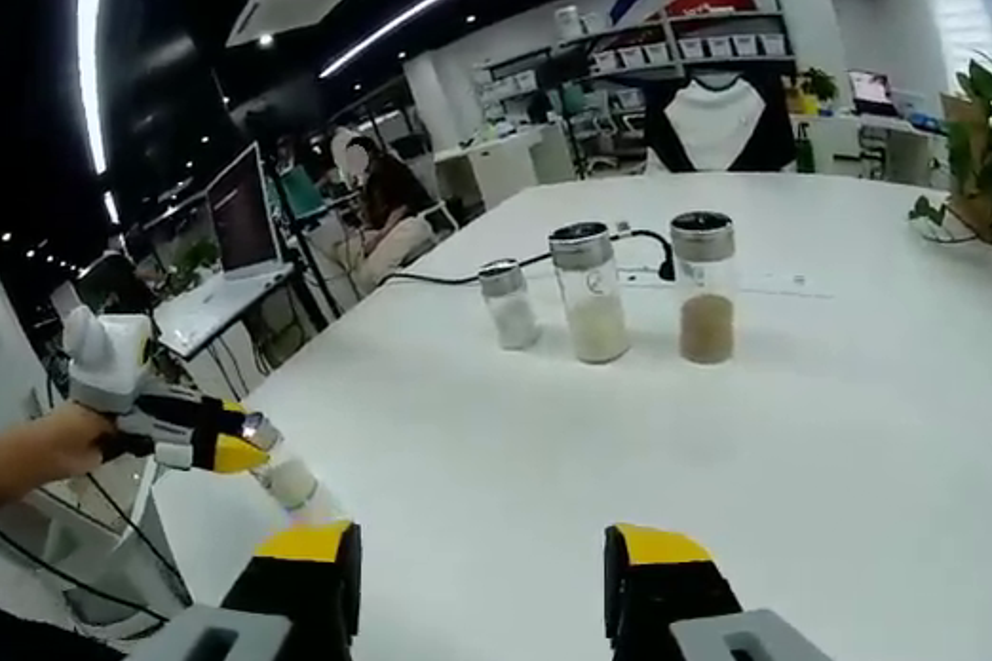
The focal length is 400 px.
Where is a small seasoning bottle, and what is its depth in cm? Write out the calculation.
Pixel: (500, 278)
Edge pixels: (496, 260), (521, 348)
Apparent span = √((521 - 496)² + (348 - 260)²) = 91 px
Actual span ≈ 9.6 cm
Depth = focal length × actual span / apparent span = 400 × 9.6 / 91 = 42.2 cm
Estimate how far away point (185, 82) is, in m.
2.436
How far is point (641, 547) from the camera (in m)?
0.090
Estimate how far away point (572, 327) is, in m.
0.365
